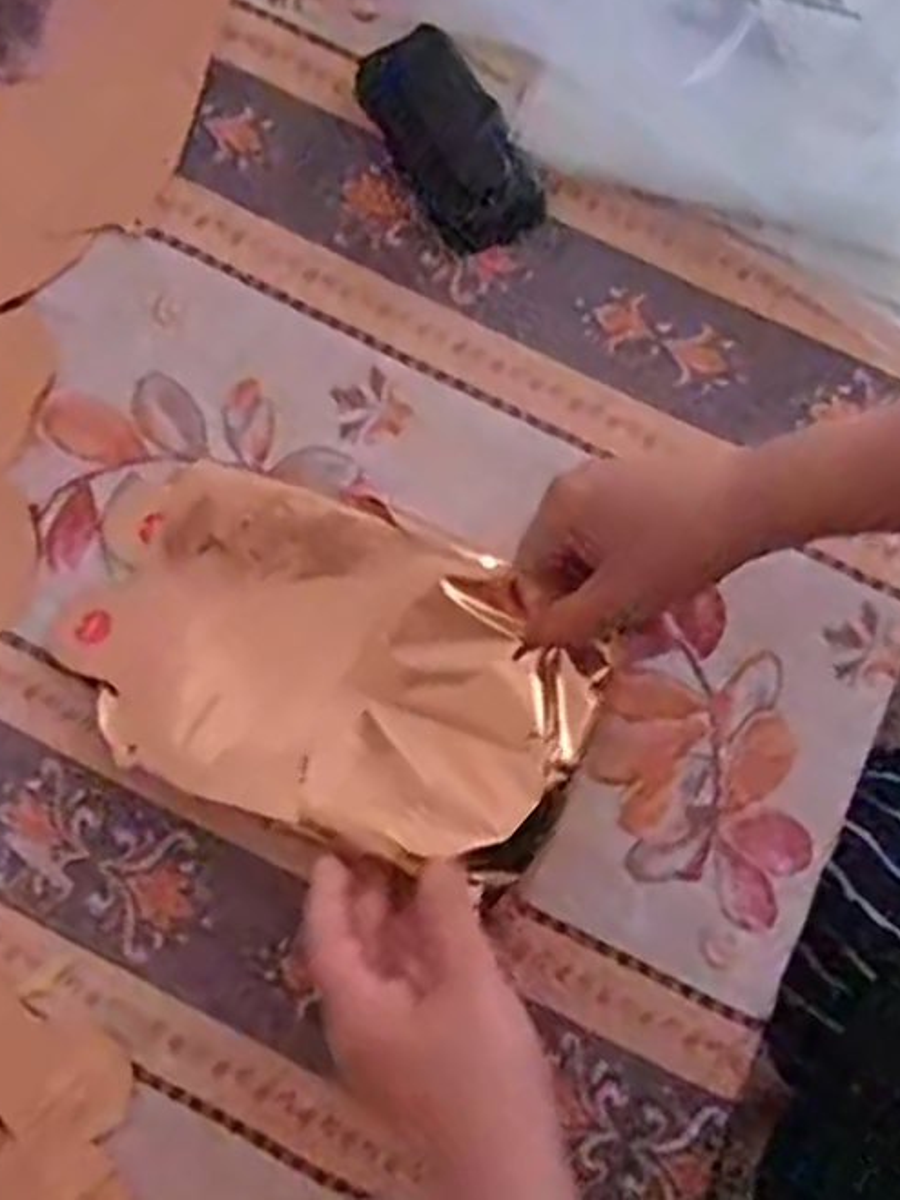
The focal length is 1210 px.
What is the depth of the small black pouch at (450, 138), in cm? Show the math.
Endpoints: (392, 40), (509, 244)
Physical size ≈ 11.0 cm
Apparent size = √((509 - 392)² + (244 - 40)²) = 235 px
Depth = focal length · physical size / apparent size = 1210 · 11.0 / 235 = 56.6 cm
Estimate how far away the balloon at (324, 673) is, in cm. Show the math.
Endpoints: (69, 599), (574, 772)
Physical size ≈ 21.8 cm
Apparent size = √((574 - 69)² + (772 - 599)²) = 534 px
Depth = focal length · physical size / apparent size = 1210 · 21.8 / 534 = 49.4 cm
